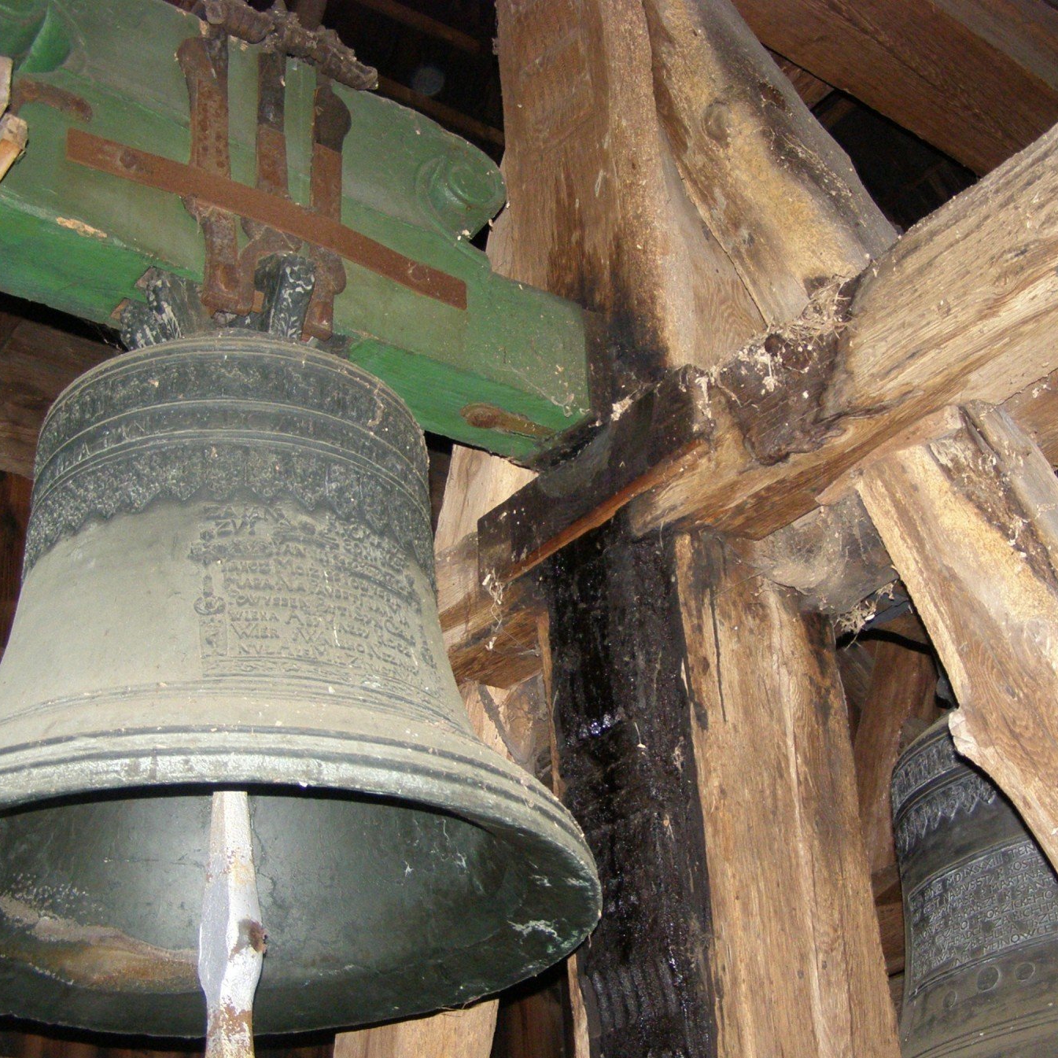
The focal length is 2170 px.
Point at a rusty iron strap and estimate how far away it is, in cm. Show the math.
Pixel: (263, 212)
Opposite edges: (68, 137), (467, 291)
Apparent size = sqrt((467 - 68)^2 + (291 - 137)^2) = 428 px
True size ≈ 62.5 cm
Distance = focal length * true size / apparent size = 2170 * 62.5 / 428 = 316.9 cm
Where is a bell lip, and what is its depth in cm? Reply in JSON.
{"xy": [282, 771], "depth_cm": 254.2}
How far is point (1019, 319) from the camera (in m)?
2.84
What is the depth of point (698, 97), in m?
3.64
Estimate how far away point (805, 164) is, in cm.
349.3
